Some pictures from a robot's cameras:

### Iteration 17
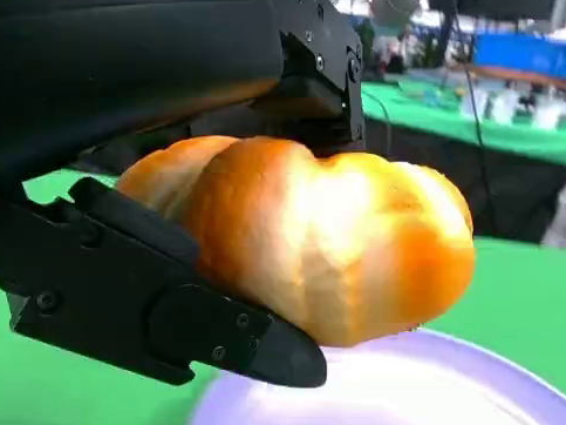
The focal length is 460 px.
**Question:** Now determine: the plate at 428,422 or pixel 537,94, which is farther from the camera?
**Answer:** pixel 537,94

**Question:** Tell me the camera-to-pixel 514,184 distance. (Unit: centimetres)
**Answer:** 96.9 centimetres

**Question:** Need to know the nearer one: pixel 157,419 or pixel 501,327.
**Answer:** pixel 157,419

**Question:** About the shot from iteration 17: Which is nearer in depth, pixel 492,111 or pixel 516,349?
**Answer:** pixel 516,349

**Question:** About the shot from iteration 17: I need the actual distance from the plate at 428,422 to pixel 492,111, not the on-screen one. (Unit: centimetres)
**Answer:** 88.9 centimetres


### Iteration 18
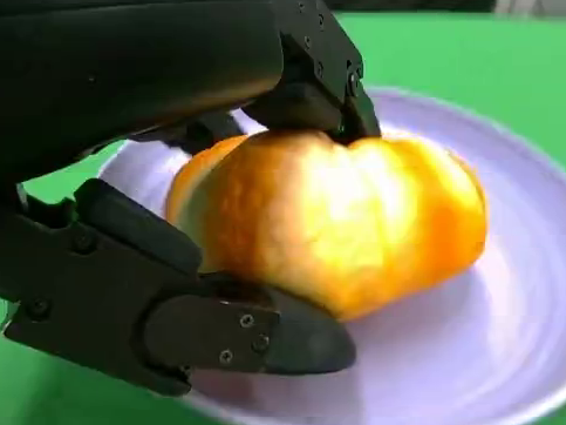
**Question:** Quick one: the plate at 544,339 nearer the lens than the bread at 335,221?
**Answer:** no

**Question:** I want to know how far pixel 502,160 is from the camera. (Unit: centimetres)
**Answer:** 21.9 centimetres

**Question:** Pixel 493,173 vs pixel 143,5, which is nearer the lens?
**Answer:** pixel 143,5

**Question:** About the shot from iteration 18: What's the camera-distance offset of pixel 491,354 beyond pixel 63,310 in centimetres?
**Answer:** 6.9 centimetres

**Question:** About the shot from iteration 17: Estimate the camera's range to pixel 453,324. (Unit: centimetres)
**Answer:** 33.0 centimetres

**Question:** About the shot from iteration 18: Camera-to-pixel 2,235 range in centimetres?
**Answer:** 7.3 centimetres

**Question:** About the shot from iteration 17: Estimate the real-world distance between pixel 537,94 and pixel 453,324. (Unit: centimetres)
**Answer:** 87.2 centimetres

